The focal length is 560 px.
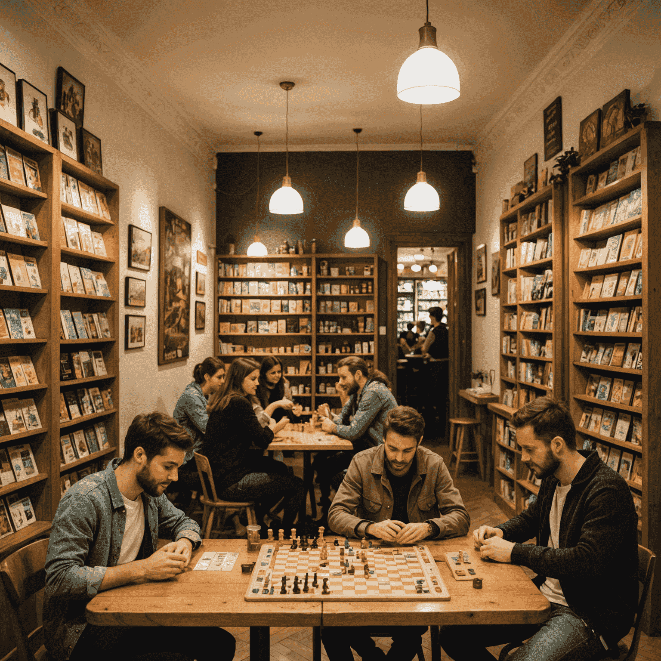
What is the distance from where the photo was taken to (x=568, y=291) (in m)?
4.31

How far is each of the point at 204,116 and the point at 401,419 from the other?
205 inches

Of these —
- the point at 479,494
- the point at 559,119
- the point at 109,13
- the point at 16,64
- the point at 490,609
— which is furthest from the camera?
the point at 479,494

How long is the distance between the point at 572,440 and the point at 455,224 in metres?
5.87

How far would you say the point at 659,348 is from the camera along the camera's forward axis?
3.17 metres

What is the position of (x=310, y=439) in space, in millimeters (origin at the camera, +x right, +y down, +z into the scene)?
(-174, 926, 4781)

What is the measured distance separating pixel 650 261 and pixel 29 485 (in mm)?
3781

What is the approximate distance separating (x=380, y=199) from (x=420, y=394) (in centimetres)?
380

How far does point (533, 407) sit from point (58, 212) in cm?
284

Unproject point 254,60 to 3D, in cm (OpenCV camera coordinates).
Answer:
(-68, -242, 502)

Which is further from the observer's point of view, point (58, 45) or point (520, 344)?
point (520, 344)

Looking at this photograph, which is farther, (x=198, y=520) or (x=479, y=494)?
(x=479, y=494)

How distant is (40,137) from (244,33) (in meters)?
1.92

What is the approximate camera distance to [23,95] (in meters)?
3.32

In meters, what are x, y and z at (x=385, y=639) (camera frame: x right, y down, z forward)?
(0.32, 1.81, 3.29)

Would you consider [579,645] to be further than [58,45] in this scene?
No

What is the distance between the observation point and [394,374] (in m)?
7.77

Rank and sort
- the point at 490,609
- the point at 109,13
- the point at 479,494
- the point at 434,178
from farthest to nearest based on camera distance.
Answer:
1. the point at 434,178
2. the point at 479,494
3. the point at 109,13
4. the point at 490,609

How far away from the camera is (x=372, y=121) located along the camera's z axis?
22.1 feet

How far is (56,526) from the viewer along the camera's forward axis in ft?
6.48

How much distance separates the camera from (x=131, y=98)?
5086mm

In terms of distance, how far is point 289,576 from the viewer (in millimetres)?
2043

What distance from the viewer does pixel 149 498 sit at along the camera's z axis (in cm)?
230
